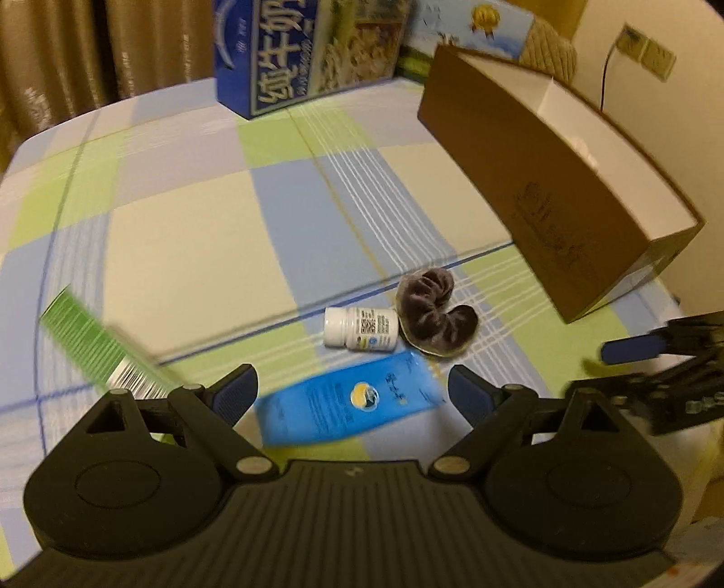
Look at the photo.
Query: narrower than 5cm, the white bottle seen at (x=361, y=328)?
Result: Yep
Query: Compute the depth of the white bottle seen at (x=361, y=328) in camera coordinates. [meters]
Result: The depth is 0.212m.
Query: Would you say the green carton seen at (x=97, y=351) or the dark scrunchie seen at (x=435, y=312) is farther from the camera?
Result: The dark scrunchie is further away.
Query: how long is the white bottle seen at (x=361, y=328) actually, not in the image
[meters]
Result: Probably 0.048m.
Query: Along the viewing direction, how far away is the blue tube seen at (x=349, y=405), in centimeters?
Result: 19.6cm.
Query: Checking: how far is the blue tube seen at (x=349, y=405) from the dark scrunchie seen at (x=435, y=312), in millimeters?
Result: Somewhere around 79mm.
